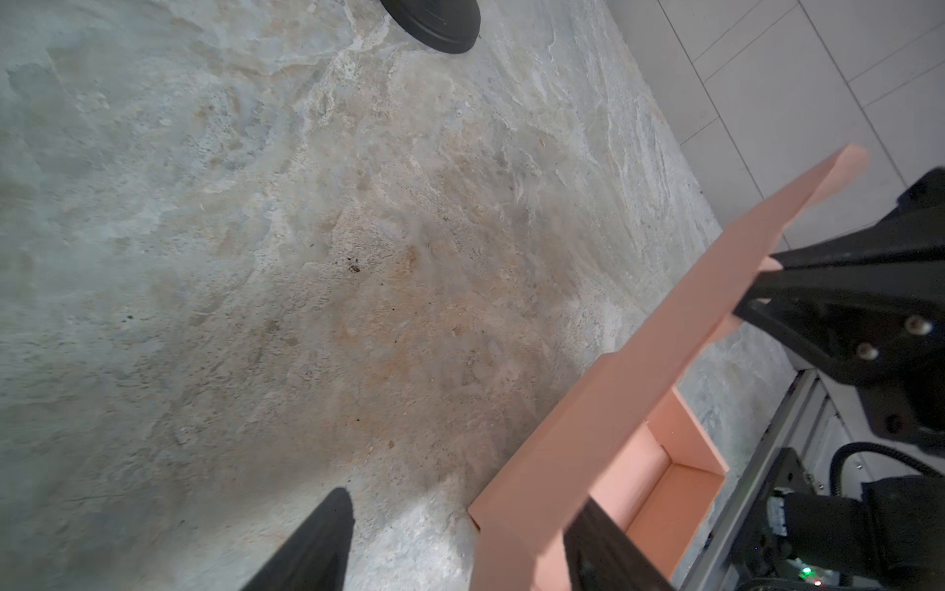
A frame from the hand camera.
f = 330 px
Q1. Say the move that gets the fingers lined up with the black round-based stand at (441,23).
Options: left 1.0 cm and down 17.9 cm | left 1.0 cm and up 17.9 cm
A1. left 1.0 cm and up 17.9 cm

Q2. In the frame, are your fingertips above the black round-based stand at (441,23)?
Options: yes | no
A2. no

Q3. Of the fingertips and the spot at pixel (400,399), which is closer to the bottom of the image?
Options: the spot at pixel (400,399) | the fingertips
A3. the fingertips

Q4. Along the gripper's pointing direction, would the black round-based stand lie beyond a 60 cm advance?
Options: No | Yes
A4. No

